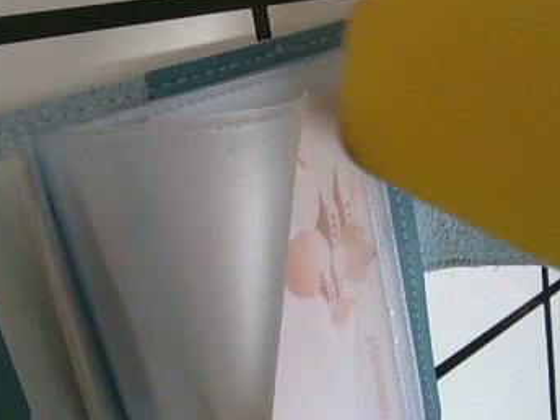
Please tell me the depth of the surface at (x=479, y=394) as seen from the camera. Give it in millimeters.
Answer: 190
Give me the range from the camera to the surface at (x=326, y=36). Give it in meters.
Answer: 0.136
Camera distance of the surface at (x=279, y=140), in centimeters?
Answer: 11.6
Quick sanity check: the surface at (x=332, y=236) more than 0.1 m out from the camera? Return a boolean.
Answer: True
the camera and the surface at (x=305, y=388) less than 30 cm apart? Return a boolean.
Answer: True
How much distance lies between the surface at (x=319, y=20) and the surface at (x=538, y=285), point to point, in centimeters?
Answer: 11.9
